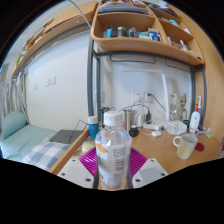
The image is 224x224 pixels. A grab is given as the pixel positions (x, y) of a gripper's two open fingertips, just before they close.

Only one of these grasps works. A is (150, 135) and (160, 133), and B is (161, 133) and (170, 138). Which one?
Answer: A

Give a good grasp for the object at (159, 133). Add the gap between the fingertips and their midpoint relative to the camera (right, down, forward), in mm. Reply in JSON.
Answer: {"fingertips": [[150, 135], [162, 133]], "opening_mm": 86, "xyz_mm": [251, 133, 440]}

